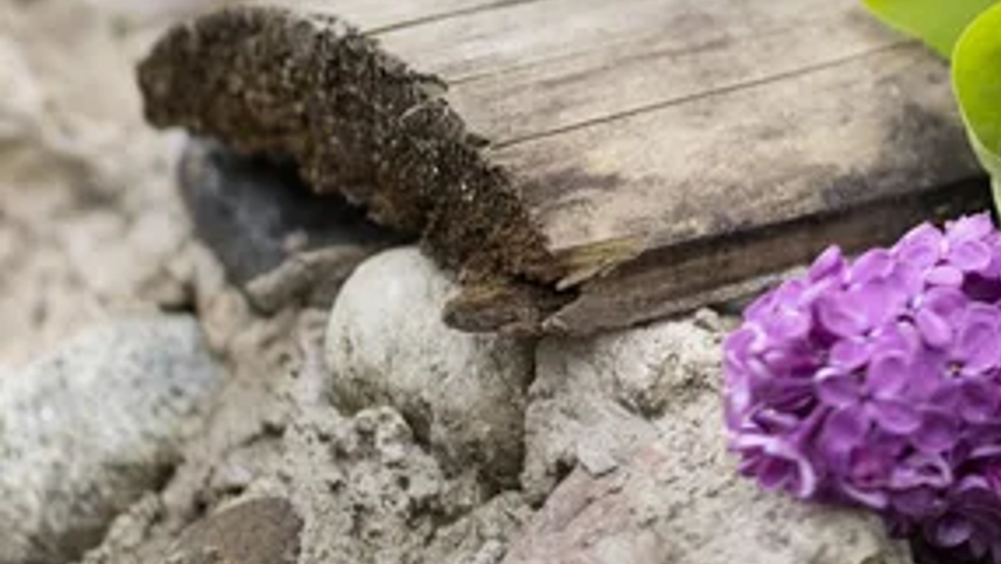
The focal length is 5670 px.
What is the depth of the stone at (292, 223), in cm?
102.4
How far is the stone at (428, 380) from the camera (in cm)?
95.9
